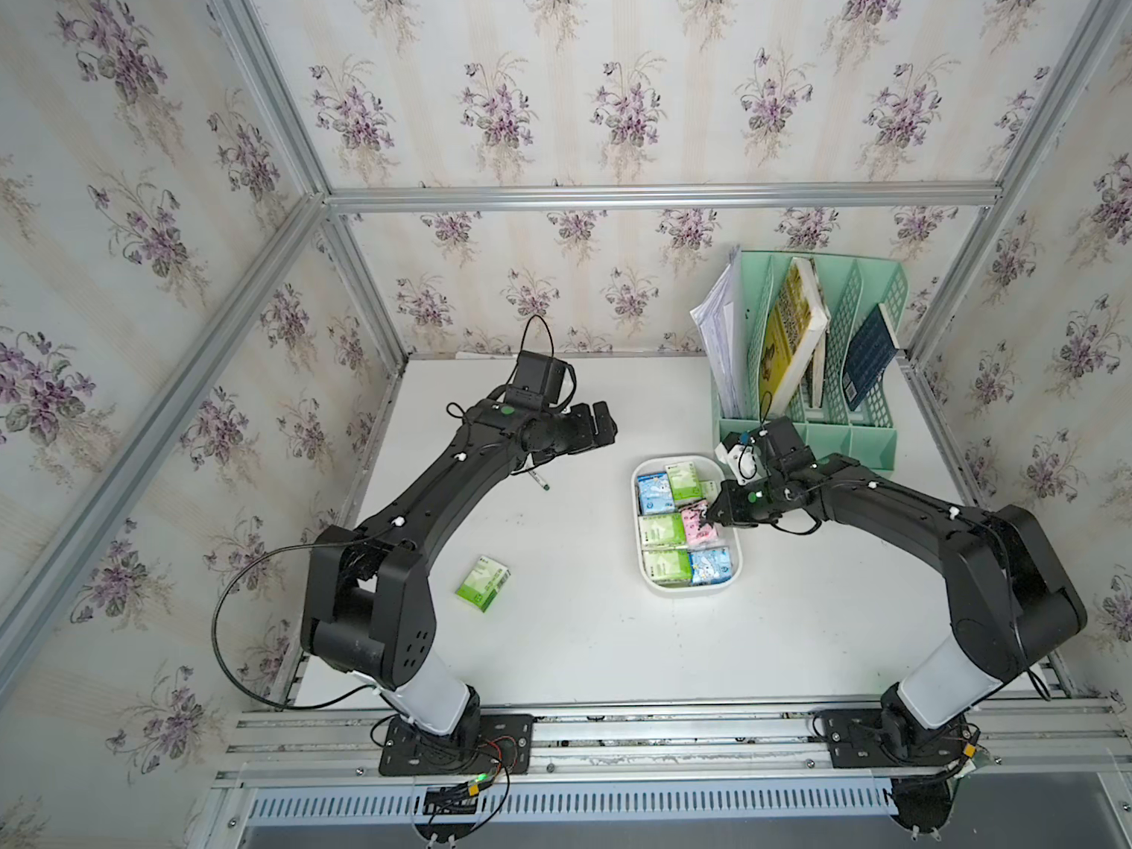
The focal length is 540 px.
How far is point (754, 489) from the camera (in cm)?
79.3
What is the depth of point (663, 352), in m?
1.272
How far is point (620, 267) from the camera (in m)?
1.109
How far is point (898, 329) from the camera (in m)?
1.005
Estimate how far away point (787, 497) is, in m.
0.684
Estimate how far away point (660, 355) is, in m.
1.270
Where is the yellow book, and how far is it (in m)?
(804, 314), 0.930 m
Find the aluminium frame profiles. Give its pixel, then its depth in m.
(277, 265), 0.810 m
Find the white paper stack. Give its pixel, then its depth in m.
(719, 314), 0.893 m
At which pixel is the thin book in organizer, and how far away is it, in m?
(820, 358), 1.028 m
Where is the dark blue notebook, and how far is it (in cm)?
(876, 345), 105.4 cm
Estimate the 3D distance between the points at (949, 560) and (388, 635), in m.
0.480
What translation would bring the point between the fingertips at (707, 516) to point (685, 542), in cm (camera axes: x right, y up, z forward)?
-3.6, -4.1, -0.7
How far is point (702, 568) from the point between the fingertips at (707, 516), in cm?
8.3
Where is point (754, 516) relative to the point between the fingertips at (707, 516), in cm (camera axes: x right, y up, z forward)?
5.7, 1.9, -9.8
